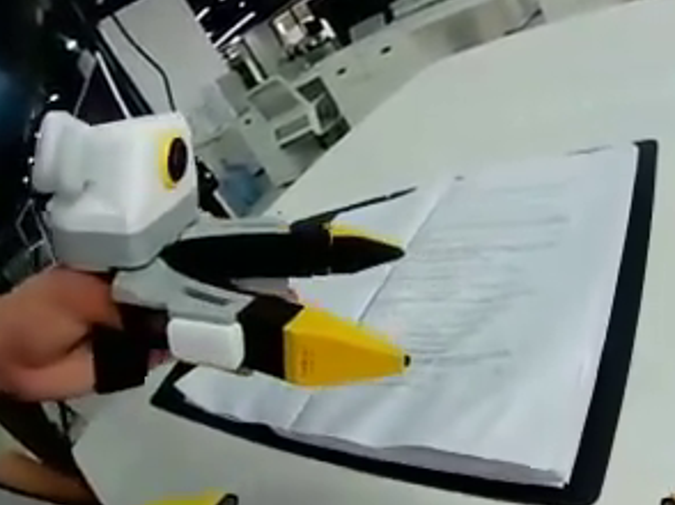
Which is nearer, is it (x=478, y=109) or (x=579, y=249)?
(x=579, y=249)

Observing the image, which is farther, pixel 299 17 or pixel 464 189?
pixel 299 17

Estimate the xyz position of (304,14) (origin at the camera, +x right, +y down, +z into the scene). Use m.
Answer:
(-0.504, -2.800, 5.265)

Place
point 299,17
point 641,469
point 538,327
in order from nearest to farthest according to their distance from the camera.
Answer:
1. point 641,469
2. point 538,327
3. point 299,17

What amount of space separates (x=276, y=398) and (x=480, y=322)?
0.16m

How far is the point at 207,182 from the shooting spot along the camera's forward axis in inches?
32.70

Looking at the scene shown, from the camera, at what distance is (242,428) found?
14.06 inches

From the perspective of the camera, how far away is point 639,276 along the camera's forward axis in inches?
9.40

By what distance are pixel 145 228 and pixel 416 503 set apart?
18.2 centimetres

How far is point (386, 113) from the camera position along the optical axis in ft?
3.15

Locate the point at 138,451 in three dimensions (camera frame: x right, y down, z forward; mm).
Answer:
(-208, 190, 430)

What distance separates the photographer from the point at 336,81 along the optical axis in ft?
9.91

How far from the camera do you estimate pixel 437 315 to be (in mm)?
310

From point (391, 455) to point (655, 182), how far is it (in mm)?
266

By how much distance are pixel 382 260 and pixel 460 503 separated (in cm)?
14.4

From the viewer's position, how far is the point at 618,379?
0.20 meters

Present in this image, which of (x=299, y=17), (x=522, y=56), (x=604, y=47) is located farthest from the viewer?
(x=299, y=17)

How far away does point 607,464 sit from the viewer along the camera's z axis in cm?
16.7

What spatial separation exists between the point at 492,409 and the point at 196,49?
199.42 inches

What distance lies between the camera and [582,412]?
190mm

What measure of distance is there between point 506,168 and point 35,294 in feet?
1.28

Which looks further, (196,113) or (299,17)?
(299,17)

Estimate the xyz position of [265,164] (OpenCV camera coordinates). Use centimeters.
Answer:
(-60.5, -72.0, 390.4)
